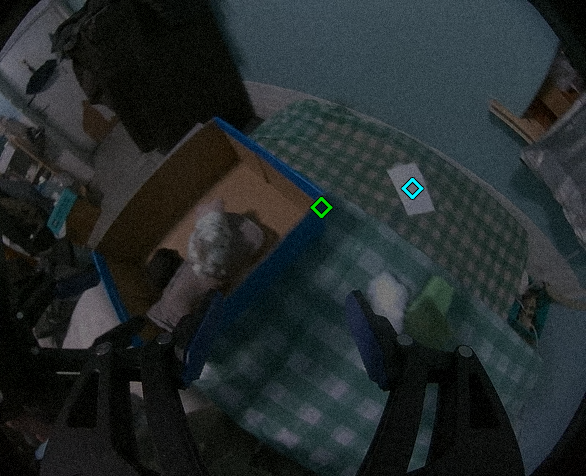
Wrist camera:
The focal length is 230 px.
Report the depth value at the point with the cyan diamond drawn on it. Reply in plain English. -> The depth is 0.658 m.
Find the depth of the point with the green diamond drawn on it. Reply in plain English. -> Estimated at 0.252 m.
